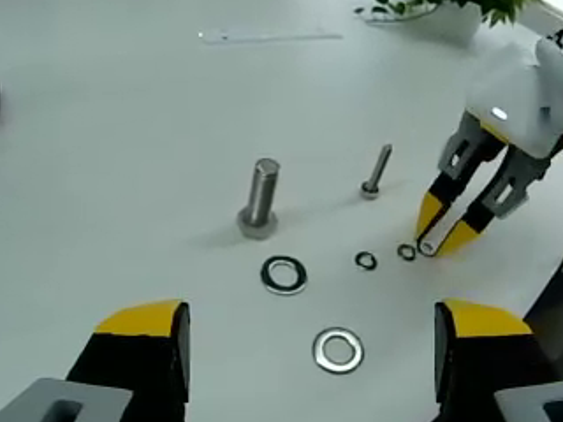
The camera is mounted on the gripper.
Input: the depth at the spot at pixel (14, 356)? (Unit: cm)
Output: roughly 19.1 centimeters
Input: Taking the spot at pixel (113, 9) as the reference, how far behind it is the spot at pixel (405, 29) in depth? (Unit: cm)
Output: roughly 23.9 centimeters
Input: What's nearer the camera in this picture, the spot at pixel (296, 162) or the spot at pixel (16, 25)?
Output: the spot at pixel (296, 162)
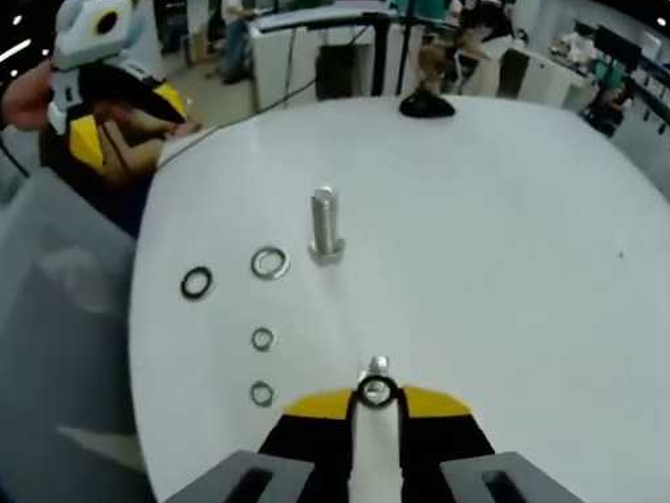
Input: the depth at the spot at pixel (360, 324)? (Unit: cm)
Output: roughly 21.2 centimeters
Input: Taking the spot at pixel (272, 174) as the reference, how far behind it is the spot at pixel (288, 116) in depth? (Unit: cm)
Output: roughly 10.9 centimeters
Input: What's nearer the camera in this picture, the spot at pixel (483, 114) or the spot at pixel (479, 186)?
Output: the spot at pixel (479, 186)
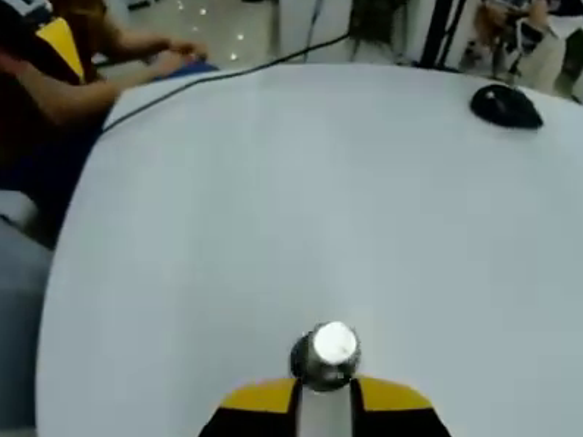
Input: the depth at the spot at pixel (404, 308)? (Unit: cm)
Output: roughly 17.8 centimeters
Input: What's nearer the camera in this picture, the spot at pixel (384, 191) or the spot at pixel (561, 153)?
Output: the spot at pixel (384, 191)
